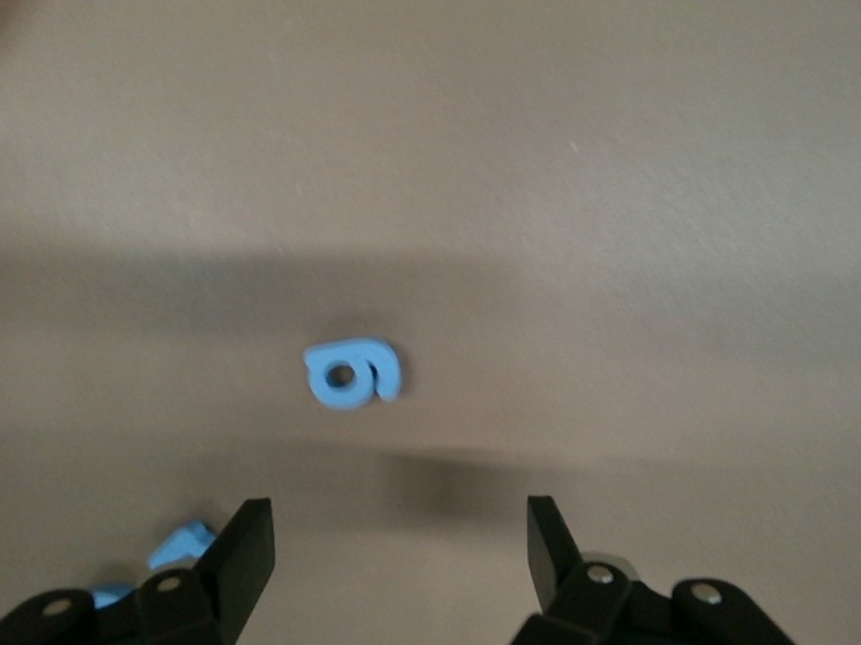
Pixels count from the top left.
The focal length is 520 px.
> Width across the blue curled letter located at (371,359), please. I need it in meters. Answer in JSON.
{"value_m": 0.03}
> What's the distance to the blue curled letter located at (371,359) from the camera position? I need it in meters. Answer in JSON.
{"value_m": 0.19}
